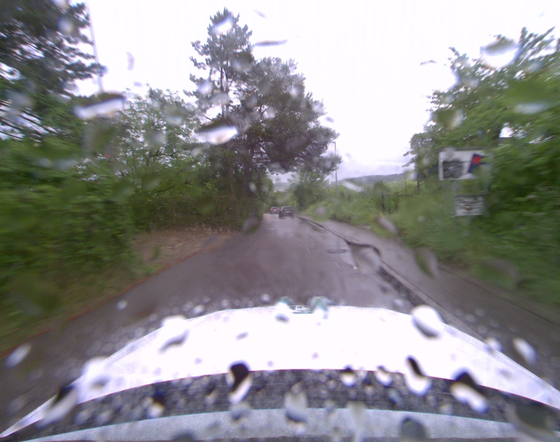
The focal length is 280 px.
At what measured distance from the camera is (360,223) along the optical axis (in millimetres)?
16318

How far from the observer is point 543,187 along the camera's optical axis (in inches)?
186

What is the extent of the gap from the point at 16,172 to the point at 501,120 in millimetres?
10956

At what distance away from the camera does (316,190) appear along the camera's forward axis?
4217 centimetres

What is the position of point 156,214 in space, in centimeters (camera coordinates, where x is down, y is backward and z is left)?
(-39, -1516, 644)

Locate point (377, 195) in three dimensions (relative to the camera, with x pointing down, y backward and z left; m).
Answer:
(-1.71, -18.47, -6.69)

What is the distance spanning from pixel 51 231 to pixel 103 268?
1197 millimetres

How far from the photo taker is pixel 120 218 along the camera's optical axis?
5818 mm

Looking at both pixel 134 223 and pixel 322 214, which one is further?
pixel 322 214

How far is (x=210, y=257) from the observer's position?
8096 millimetres

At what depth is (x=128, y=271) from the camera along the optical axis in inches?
220

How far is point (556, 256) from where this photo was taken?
3.67 meters

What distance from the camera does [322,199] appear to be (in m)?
41.3

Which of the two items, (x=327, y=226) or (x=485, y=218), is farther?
(x=327, y=226)

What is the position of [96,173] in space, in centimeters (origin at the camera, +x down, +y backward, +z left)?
(-97, -582, 367)

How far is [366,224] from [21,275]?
14723 millimetres

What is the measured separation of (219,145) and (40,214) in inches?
477

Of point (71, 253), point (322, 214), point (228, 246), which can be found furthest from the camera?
point (322, 214)

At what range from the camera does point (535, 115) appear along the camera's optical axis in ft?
13.4

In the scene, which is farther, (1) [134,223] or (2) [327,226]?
(2) [327,226]

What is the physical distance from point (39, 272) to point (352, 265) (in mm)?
5649

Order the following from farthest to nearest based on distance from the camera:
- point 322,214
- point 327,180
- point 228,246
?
1. point 327,180
2. point 322,214
3. point 228,246

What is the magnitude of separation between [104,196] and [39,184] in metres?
1.00
